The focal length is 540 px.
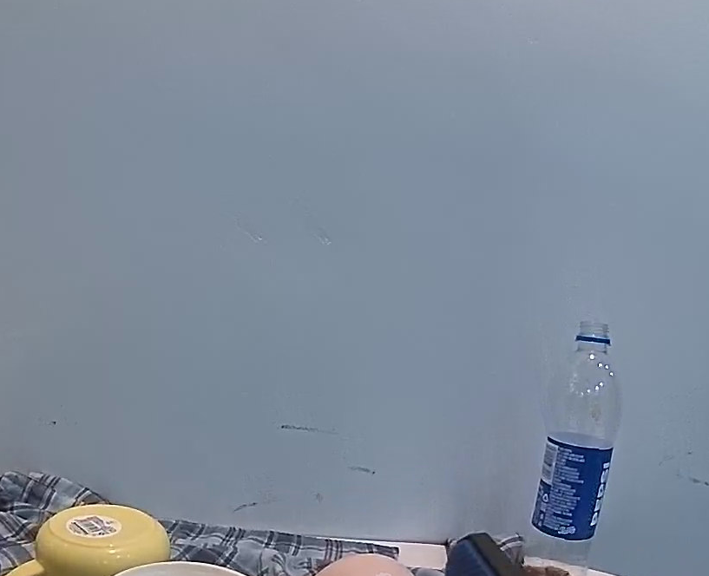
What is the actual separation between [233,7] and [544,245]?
0.402 m

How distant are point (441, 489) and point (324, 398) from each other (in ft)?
0.505

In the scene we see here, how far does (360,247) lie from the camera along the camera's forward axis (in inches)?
20.18

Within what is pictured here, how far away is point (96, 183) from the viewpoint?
1.604 ft

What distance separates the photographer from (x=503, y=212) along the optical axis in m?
0.529

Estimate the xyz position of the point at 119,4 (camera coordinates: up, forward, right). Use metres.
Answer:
(0.331, 0.498, -0.235)

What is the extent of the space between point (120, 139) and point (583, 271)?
49.6cm

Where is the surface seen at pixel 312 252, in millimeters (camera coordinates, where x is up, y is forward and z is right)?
(33, 508, -39)

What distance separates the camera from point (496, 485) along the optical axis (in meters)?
0.518

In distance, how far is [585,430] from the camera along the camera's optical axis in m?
0.390

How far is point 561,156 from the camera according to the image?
540 millimetres

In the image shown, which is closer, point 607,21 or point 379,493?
point 379,493

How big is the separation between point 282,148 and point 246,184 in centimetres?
5.0

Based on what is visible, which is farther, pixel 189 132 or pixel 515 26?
pixel 515 26

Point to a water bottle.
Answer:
[575,461]

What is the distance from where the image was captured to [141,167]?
1.622 ft

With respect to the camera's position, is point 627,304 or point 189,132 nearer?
point 189,132

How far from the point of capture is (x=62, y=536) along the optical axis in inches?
9.40
